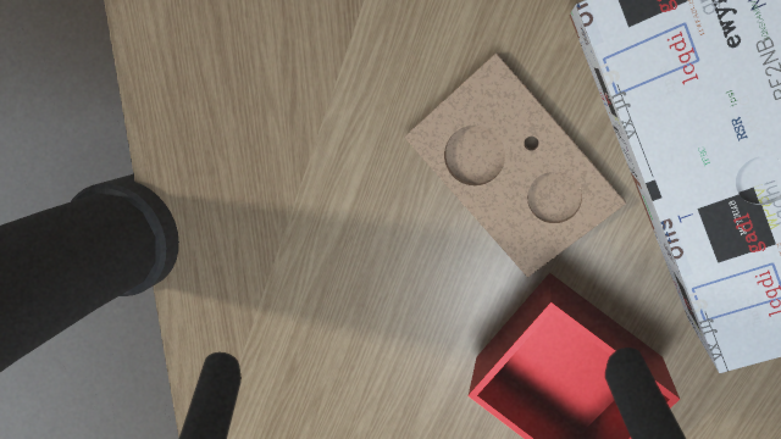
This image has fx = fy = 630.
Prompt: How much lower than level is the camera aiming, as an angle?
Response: 71 deg.

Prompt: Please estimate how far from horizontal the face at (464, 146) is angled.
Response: 0 deg.

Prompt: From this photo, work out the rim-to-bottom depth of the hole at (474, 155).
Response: 0.8 cm.

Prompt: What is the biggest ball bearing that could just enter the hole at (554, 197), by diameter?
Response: 3.4 cm.

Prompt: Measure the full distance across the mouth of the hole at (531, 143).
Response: 0.9 cm.

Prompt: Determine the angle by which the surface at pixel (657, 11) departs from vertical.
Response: 90 deg.

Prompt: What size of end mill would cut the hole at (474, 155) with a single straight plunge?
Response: 4.0 cm.

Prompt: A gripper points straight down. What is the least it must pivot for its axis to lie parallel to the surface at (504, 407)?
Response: 1 deg.

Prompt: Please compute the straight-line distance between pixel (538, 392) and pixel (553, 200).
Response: 14.0 cm.

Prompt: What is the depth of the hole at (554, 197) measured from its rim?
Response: 0.6 cm.

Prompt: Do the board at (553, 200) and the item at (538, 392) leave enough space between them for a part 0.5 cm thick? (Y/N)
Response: Y.

